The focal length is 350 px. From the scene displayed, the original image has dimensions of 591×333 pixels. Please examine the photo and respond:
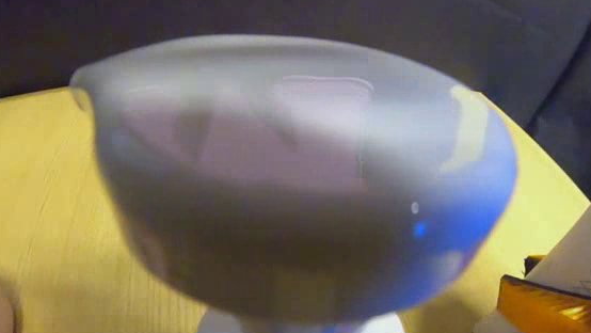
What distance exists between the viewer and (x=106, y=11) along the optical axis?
0.330 meters

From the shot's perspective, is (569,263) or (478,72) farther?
(478,72)

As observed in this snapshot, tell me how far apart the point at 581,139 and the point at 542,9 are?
0.372 meters

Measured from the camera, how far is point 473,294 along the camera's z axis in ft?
0.877

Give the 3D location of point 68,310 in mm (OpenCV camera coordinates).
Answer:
(-180, 119, 204)

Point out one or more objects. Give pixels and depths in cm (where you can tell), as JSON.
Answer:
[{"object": "white pump bottle", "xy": [300, 192]}, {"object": "tabletop", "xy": [45, 215], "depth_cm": 26.9}]

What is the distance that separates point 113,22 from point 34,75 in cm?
14.9

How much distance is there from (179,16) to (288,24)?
141 mm

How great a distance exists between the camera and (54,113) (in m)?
0.388

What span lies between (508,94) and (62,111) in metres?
0.810

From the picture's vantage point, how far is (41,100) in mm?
406

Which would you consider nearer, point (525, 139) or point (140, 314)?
point (140, 314)

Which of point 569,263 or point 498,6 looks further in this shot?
point 498,6

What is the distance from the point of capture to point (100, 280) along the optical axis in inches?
9.12

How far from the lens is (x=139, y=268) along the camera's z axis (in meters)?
0.248

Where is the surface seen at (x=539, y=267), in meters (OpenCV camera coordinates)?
(0.151, 0.065, 0.166)

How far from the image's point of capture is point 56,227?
26.1 cm

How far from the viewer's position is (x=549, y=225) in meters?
0.363
